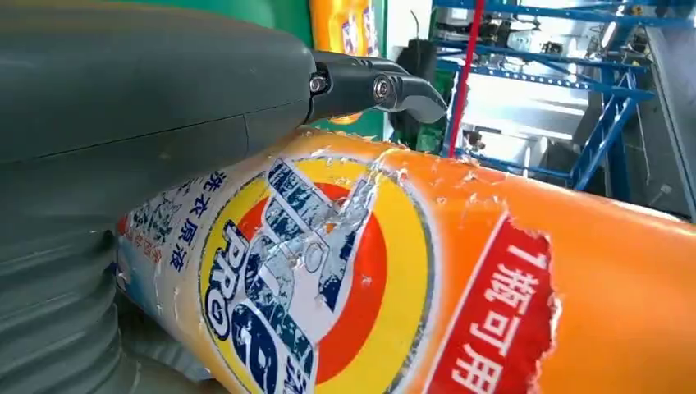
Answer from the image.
Please report the distance between the lens and the point at (x=396, y=122). Answer in m. Just the number.
=> 1.34
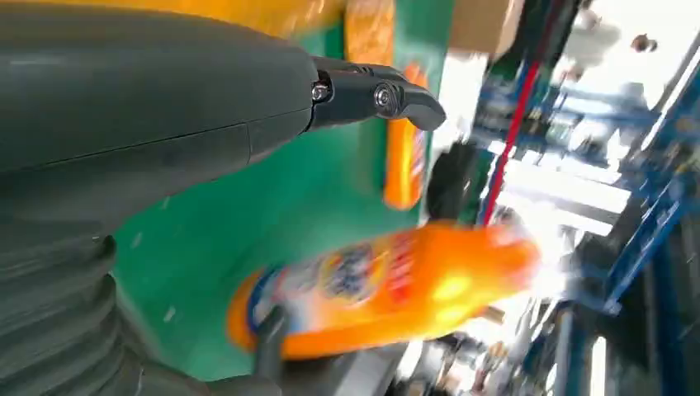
Please report the distance between the lens and the point at (x=299, y=25). Answer in m. Just the number.
=> 0.40
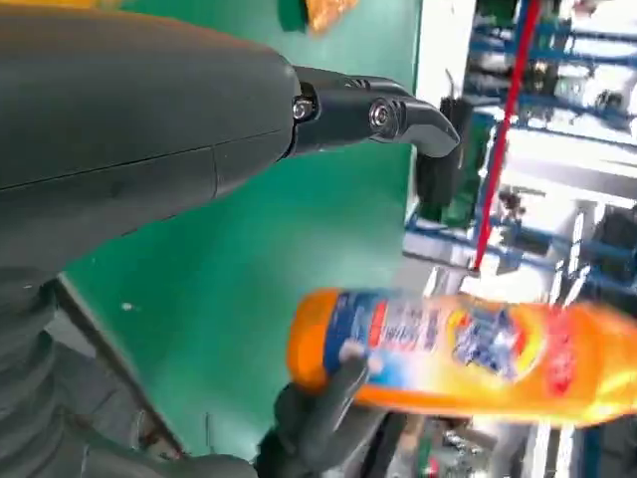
Please report the distance between the lens and the point at (x=263, y=402). Answer in m. Just the number.
=> 0.73
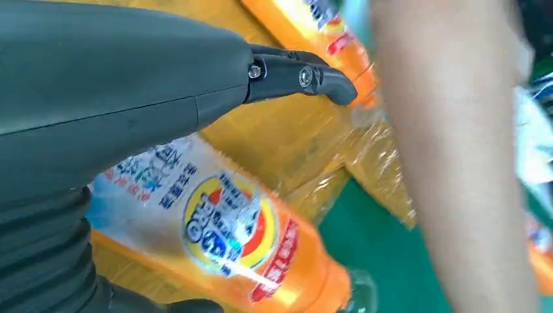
Please report the distance between the lens and the point at (x=294, y=104). Answer in m. Just the number.
=> 0.40
